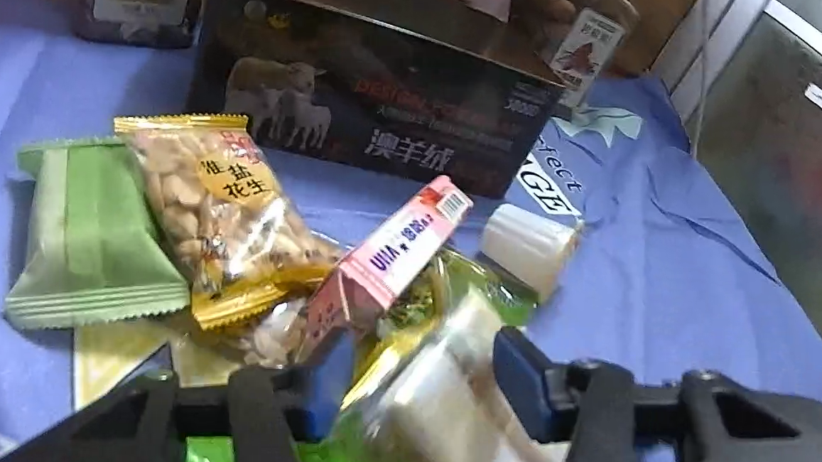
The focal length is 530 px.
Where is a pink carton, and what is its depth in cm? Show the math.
Location: (374, 271)
Endpoints: (354, 249), (402, 291)
Size in the image = √((402 − 354)² + (291 − 249)²) = 64 px
Real size ≈ 2.3 cm
Depth = focal length × real size ÷ size in the image = 530 × 2.3 ÷ 64 = 19.0 cm
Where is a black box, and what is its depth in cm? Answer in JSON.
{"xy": [342, 62], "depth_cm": 25.3}
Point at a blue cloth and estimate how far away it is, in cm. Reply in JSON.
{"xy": [670, 287], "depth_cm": 34.1}
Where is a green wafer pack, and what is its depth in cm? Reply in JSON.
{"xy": [98, 261], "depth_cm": 14.8}
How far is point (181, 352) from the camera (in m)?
0.163
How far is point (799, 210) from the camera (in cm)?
53.4
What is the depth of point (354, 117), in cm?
27.4
